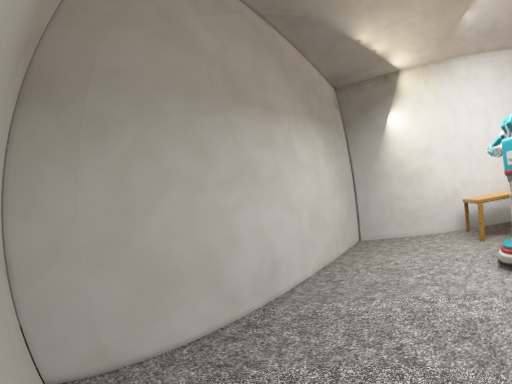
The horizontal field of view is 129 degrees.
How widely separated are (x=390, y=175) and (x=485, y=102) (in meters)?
2.268

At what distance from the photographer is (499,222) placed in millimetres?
2037

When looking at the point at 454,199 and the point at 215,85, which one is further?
the point at 454,199

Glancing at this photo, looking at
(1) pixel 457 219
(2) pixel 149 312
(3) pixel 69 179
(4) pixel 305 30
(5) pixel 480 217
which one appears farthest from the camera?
(1) pixel 457 219

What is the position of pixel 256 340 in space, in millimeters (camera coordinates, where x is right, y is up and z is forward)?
(3, -749, 976)

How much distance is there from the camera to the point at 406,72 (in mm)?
3016

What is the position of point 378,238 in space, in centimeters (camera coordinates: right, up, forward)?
(208.0, -79.0, 341.4)

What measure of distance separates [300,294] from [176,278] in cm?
100.2

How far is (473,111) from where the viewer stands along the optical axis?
2.302 meters

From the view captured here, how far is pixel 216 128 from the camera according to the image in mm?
1358

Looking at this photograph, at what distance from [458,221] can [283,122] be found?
3165 mm

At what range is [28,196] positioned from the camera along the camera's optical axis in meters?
0.531

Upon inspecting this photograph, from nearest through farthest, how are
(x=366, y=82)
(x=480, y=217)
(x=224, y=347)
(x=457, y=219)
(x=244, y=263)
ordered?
(x=224, y=347), (x=244, y=263), (x=480, y=217), (x=457, y=219), (x=366, y=82)

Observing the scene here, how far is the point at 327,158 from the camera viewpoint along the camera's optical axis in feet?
9.321

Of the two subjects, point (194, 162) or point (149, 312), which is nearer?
point (149, 312)

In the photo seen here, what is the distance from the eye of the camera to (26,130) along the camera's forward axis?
0.527 m

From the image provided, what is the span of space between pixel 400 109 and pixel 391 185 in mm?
1331

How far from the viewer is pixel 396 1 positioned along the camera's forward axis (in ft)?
5.349

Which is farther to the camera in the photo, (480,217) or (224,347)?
(480,217)

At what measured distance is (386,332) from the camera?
81.2 cm

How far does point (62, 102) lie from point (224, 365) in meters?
1.307

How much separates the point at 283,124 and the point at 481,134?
3353mm

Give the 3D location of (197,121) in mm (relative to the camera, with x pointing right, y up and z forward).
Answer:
(-340, 409, 1244)
